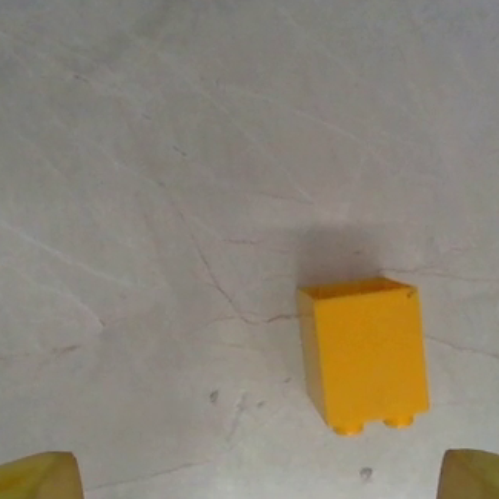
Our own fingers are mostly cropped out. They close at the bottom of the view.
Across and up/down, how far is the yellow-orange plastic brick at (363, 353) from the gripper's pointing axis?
Right by 1.2 inches, down by 1.2 inches.
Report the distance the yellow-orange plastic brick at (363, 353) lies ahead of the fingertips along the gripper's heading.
~3.1 inches.
